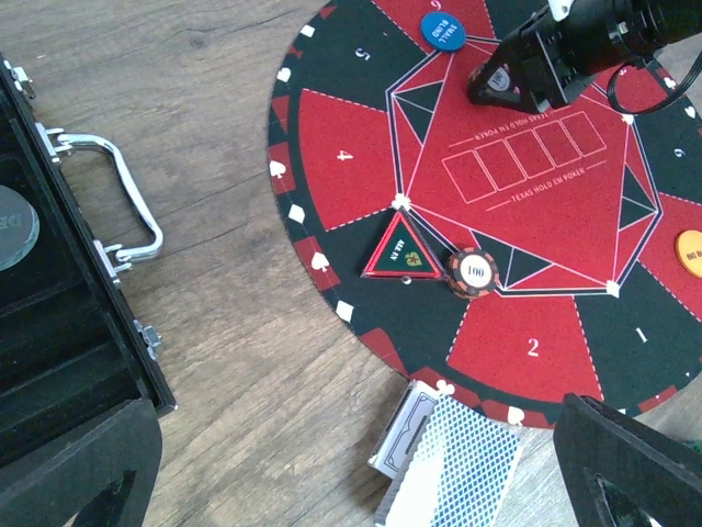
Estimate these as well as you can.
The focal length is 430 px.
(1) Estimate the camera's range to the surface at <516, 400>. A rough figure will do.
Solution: The depth is 33 centimetres.
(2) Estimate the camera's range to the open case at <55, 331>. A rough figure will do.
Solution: The depth is 27 centimetres.
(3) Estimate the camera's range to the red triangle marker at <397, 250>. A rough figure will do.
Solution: The depth is 34 centimetres.
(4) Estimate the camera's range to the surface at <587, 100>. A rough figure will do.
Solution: The depth is 45 centimetres.
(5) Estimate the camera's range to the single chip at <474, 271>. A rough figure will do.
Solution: The depth is 34 centimetres.
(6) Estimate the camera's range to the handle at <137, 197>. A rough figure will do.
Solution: The depth is 31 centimetres.
